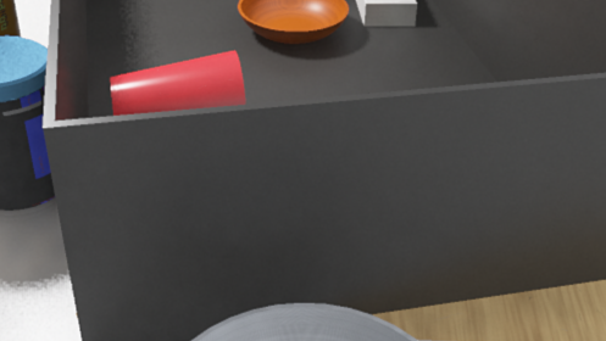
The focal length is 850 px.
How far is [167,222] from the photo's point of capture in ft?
1.609

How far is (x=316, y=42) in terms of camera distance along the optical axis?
0.889 metres

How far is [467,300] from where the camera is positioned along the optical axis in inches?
23.01

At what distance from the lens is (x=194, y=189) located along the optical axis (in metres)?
0.481

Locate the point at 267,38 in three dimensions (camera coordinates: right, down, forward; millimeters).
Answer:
(-36, -135, 872)

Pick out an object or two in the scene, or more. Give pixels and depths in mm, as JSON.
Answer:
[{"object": "block", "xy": [385, 0], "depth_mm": 910}, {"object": "bowl", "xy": [293, 12], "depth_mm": 932}]

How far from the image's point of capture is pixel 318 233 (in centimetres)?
52.0

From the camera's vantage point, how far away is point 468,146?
19.91 inches

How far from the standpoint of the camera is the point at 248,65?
84.5cm

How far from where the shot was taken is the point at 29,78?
1.979ft
